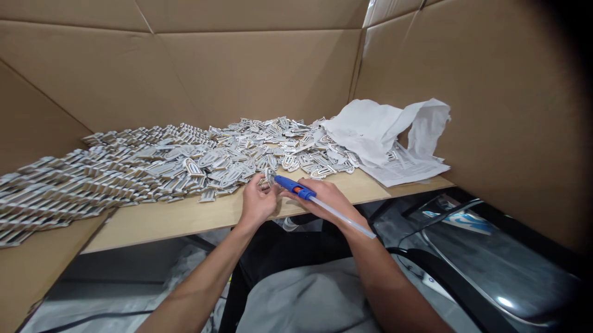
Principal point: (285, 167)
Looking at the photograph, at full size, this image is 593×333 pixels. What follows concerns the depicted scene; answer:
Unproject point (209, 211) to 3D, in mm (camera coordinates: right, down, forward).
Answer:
(-172, 133, 332)

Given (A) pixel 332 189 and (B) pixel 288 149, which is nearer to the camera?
(A) pixel 332 189

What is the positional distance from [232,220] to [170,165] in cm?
23.7

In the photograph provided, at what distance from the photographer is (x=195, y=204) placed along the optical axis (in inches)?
13.77

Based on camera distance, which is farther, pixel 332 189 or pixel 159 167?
pixel 159 167

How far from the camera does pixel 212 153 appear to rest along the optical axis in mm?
426

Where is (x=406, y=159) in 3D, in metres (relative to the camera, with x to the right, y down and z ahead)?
(0.380, -0.034, 0.463)

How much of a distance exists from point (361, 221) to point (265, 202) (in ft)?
0.574

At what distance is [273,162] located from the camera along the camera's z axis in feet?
1.538

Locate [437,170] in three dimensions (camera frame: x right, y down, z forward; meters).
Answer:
(0.393, 0.009, 0.380)

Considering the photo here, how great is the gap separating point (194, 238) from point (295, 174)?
584 millimetres

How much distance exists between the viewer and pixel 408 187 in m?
0.368

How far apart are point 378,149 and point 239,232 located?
0.417 m

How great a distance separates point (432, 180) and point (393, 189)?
0.113 m

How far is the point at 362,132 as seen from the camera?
15.61 inches

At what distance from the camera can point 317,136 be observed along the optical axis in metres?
0.522

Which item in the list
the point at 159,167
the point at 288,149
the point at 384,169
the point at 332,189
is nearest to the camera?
the point at 332,189

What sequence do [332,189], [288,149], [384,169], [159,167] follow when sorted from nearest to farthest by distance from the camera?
[332,189]
[159,167]
[384,169]
[288,149]

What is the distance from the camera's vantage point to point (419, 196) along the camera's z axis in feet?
3.556

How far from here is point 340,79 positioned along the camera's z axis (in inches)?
26.77

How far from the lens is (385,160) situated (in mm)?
422

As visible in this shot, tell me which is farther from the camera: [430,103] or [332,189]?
[430,103]

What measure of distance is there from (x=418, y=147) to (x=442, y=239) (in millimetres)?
1099
